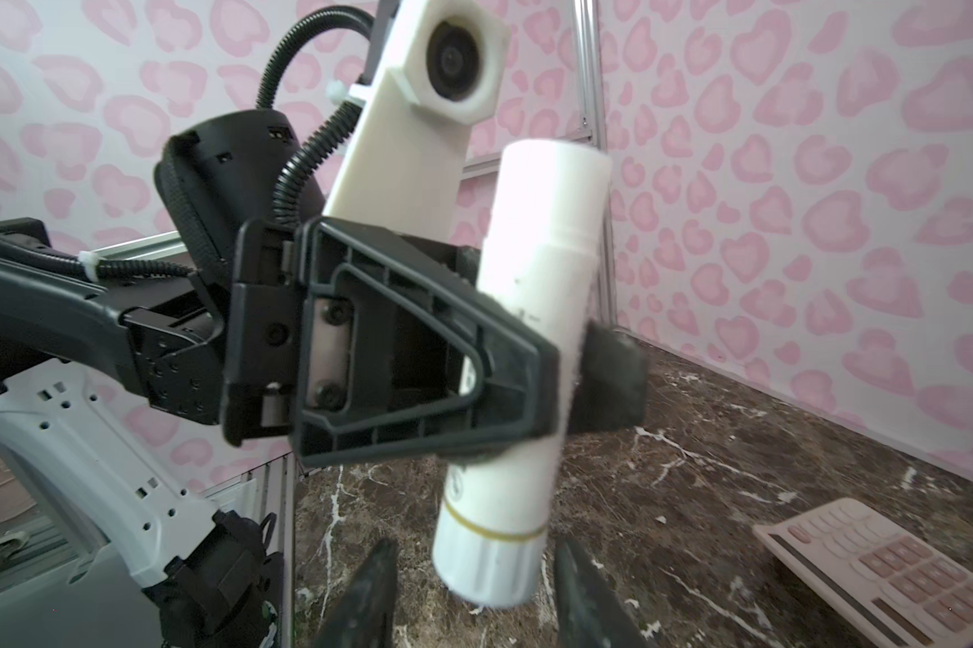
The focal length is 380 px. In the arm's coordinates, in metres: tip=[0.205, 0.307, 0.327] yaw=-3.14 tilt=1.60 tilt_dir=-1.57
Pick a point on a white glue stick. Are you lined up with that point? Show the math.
White glue stick: pixel (541, 246)
Where the gripper would land if lowered straight down: (468, 527)
Offset right in the picture ~ 0.028 m
Offset up in the picture ~ 0.007 m
Picture right, in the arm's axes = (cos(yaw), sin(yaw)) = (cos(-3.14), sin(-3.14)) = (-1.000, -0.002)
Picture up, in the arm's axes = (-sin(yaw), cos(yaw)) = (0.002, -1.000)
Move = offset right * picture right + offset up * picture up = 0.028 * (-1.000, -0.002) + 0.007 * (0.002, -1.000) = (-0.028, -0.007) m
Target = tip + move = (0.205, 0.307) + (-0.028, -0.007) = (0.177, 0.300) m
Length of the move = sqrt((-0.028)**2 + (-0.007)**2) = 0.029 m
Lined up (within 0.02 m)? 0.029 >= 0.02, so no
